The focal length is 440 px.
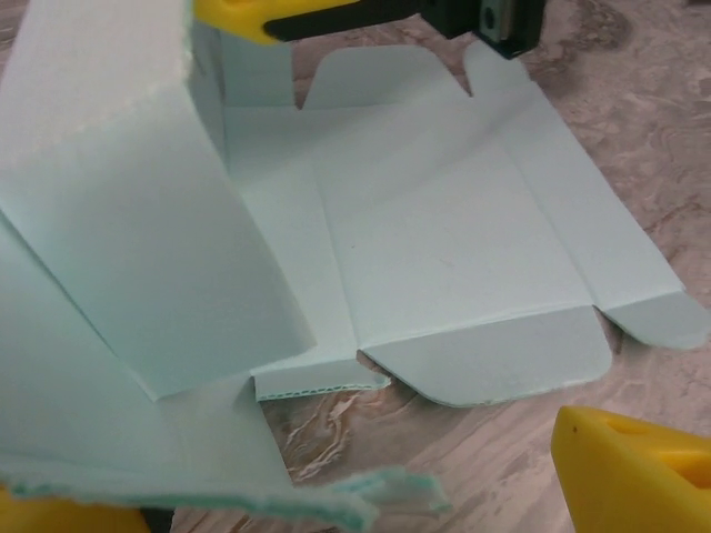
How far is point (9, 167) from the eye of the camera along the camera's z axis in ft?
0.20

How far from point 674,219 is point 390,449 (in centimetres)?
18.6

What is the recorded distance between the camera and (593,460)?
0.08m

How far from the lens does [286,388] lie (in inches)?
5.89

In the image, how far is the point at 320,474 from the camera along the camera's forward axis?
134mm

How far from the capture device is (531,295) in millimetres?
181

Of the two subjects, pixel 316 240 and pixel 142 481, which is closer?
pixel 142 481

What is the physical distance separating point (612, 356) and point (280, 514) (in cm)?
13.2

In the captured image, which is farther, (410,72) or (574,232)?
(410,72)

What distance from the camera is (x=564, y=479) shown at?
8.8cm

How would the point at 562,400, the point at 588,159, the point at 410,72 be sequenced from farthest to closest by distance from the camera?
the point at 410,72 → the point at 588,159 → the point at 562,400

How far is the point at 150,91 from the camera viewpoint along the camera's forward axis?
0.06 m

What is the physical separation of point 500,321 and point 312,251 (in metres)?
0.08

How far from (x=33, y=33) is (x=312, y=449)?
0.414 feet

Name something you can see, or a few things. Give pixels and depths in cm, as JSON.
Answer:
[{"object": "paper box", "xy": [444, 244], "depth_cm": 19.6}]

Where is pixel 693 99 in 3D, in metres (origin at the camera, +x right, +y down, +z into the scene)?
(0.225, -0.113, 0.291)

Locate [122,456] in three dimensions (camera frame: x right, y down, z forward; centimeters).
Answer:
(-3.9, 3.1, 7.1)

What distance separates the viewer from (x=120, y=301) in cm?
7.5
